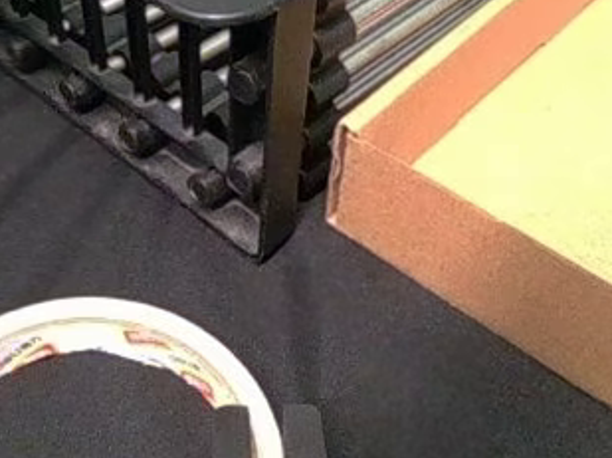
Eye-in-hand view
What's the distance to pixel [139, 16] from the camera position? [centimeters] 21.7cm or so.
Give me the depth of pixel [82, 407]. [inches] I'd say 7.5in.
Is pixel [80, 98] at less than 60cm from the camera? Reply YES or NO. YES
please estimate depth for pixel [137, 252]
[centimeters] Close to 22.5cm.
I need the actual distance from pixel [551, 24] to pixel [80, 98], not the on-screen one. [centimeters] Roughly 17.8cm in a straight line.
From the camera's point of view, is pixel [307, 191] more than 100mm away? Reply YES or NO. YES
